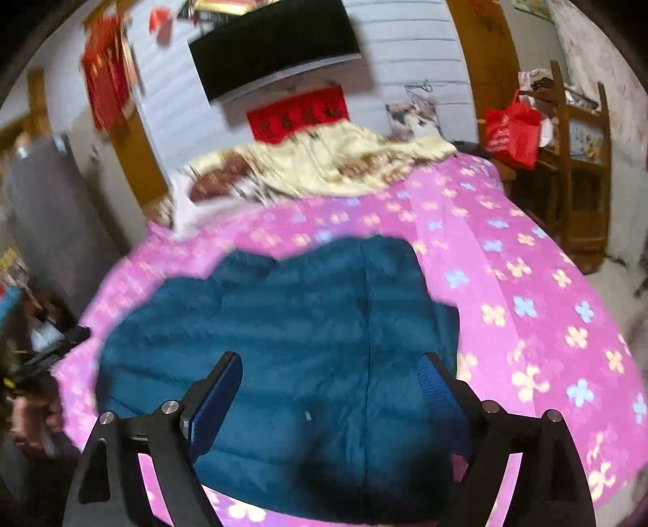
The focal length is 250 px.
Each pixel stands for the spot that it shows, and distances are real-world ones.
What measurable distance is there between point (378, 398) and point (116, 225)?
2.237 meters

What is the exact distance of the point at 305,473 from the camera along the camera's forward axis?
0.149 meters

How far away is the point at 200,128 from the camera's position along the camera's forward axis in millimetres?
1046

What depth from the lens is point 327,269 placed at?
319mm

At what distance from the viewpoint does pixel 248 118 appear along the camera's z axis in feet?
3.373

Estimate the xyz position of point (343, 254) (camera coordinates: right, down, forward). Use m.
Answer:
(0.023, -0.045, 0.333)

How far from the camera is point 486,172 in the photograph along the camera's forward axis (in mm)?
675

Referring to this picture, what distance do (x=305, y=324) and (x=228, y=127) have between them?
1.299 meters

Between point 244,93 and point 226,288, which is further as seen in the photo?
point 244,93

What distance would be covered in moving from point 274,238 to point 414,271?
429mm

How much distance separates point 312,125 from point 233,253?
3.343 ft

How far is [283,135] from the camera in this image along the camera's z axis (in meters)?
1.090

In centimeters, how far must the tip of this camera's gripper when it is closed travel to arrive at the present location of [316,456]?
9.3

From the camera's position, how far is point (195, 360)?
239 millimetres

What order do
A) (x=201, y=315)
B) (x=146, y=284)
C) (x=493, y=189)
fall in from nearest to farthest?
(x=201, y=315) < (x=493, y=189) < (x=146, y=284)

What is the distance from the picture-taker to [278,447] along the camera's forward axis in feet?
0.536

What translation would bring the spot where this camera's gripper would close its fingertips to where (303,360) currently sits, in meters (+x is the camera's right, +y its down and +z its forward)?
(-0.022, 0.030, 0.090)

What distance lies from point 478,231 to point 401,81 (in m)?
0.957

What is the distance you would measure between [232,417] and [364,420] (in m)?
0.112

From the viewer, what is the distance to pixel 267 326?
0.259m

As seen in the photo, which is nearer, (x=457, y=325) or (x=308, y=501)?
(x=308, y=501)

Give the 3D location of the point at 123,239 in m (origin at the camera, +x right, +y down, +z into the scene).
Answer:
(-1.658, -0.394, 1.525)

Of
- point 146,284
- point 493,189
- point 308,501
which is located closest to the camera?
point 308,501

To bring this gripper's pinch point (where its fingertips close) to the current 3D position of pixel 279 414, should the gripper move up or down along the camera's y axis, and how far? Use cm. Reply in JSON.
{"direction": "down", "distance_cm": 6.7}

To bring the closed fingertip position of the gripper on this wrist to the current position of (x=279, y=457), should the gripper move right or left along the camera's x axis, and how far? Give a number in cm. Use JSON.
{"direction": "left", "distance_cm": 3.7}

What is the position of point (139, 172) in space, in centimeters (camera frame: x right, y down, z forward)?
(-122.4, -75.6, 117.0)

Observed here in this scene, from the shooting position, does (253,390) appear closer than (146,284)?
Yes
